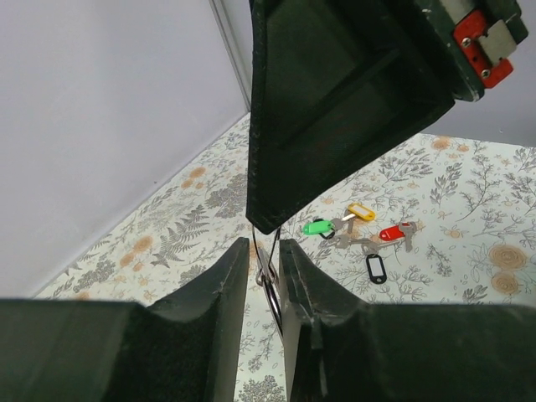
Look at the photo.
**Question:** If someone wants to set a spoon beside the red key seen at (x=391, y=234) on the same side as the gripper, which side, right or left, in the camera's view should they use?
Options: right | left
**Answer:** left

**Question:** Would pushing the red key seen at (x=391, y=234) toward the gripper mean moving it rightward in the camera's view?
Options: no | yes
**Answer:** no

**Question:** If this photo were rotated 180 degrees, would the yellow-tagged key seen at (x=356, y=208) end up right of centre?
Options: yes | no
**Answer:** no

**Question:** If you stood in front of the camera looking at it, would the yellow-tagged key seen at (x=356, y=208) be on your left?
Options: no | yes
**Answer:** yes

